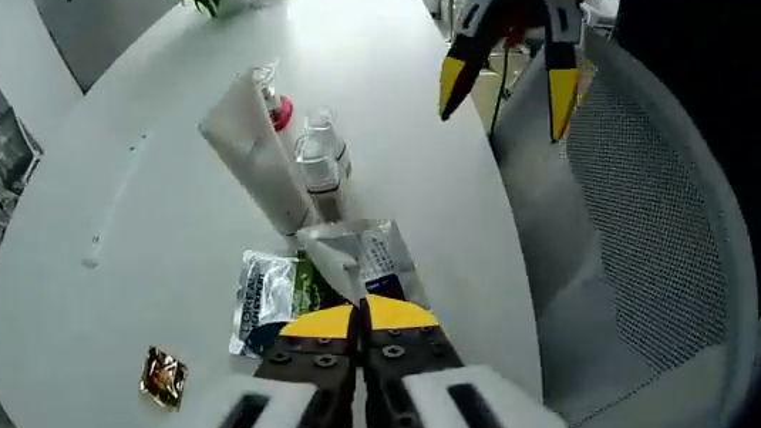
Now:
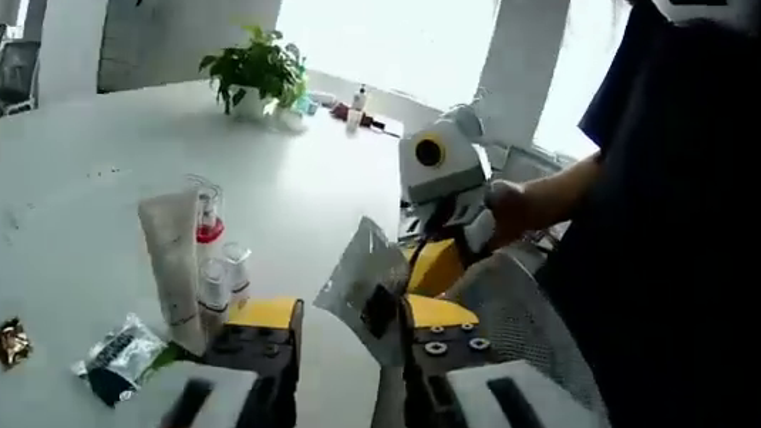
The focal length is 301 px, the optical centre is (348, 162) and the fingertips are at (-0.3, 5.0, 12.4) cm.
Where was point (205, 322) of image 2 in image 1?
[322, 207]
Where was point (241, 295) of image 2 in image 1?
[344, 160]
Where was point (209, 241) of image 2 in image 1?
[286, 123]
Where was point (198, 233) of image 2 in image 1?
[273, 122]
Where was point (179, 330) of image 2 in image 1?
[299, 236]
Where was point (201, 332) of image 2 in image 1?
[322, 223]
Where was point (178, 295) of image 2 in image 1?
[286, 199]
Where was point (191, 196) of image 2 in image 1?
[249, 85]
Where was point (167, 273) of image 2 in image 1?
[264, 183]
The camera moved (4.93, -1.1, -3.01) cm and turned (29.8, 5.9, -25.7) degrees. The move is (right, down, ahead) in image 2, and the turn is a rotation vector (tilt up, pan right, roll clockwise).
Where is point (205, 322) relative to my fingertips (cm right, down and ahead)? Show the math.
In image 1: (322, 207)
Lens distortion: too large to triangulate
Depth ~ 23.9 cm
Right of the camera ~ -14.0 cm
Down from the camera ~ 15.6 cm
Offset = (right, down, depth) - fingertips = (-14.0, 15.6, 23.9) - (-0.3, 5.0, 12.4) = (-13.7, 10.6, 11.5) cm
If I closed now, would that point be between the fingertips? no
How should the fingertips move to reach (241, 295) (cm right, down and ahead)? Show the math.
In image 1: (344, 160)
Lens distortion: too large to triangulate
Depth ~ 27.0 cm
Right of the camera ~ -10.9 cm
Down from the camera ~ 13.5 cm
Offset = (right, down, depth) - fingertips = (-10.9, 13.5, 27.0) - (-0.3, 5.0, 12.4) = (-10.6, 8.5, 14.6) cm
If I closed now, would that point be between the fingertips? no
